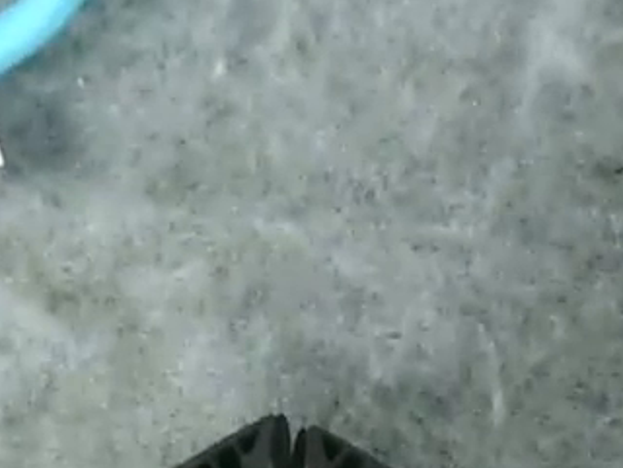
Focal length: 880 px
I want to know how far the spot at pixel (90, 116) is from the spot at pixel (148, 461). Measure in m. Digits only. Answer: 0.05
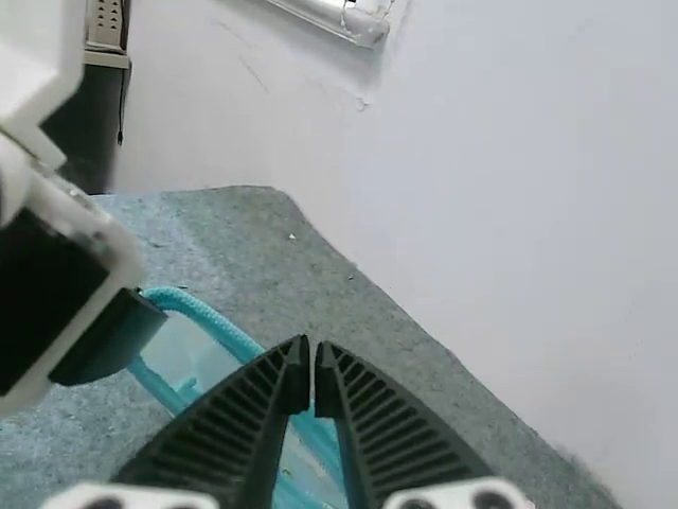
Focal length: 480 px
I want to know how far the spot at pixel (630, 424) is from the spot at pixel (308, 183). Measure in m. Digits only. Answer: 0.45
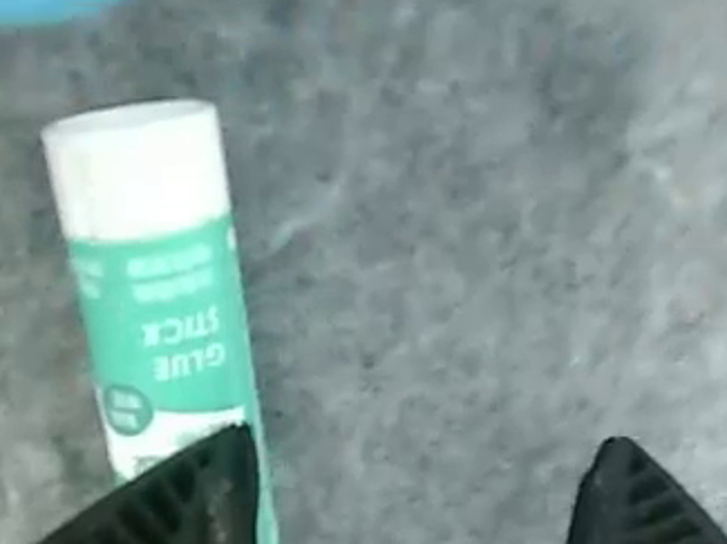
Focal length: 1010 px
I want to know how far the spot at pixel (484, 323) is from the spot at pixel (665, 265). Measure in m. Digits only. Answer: 0.03
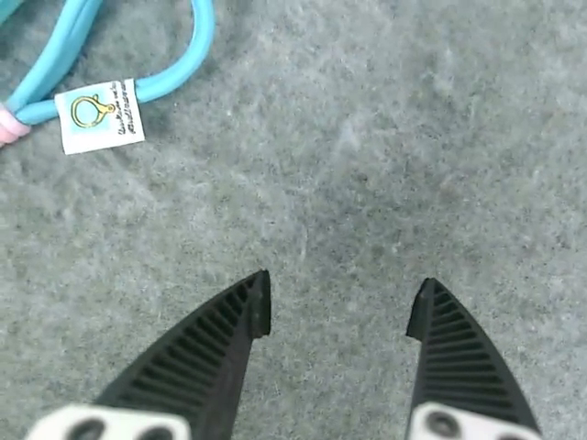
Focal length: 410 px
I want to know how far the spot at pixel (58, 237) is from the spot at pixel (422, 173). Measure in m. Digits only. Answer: 0.16
